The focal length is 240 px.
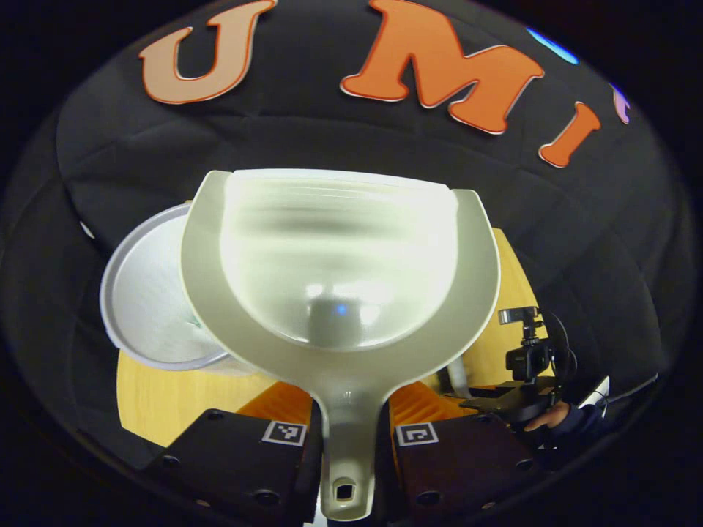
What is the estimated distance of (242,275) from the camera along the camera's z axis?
166mm

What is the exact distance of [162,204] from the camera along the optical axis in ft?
0.986

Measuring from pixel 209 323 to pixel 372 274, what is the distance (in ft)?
0.401

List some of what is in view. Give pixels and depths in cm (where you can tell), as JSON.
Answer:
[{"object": "desktop", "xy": [170, 402]}, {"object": "pale translucent dustpan", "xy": [339, 263], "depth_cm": 17.9}, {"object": "round white garbage bin", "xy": [149, 307]}]

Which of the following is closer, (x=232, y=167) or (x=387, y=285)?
(x=387, y=285)

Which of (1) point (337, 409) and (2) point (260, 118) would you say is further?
(2) point (260, 118)

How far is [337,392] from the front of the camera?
0.106 metres

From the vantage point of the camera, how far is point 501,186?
1.093 ft

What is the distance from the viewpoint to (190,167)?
24.9cm

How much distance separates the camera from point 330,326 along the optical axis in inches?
6.45

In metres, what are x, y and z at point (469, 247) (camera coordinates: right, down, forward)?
(0.095, -0.015, 0.172)

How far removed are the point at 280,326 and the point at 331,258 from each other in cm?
7.0

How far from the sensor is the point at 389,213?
0.185 metres

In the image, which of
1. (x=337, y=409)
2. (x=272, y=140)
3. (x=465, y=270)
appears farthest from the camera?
(x=272, y=140)

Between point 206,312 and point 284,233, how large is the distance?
0.090 metres

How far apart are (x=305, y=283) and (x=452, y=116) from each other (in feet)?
0.920

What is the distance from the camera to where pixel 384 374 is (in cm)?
12.0

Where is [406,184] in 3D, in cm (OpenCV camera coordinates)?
(4.6, -7.4, 17.9)
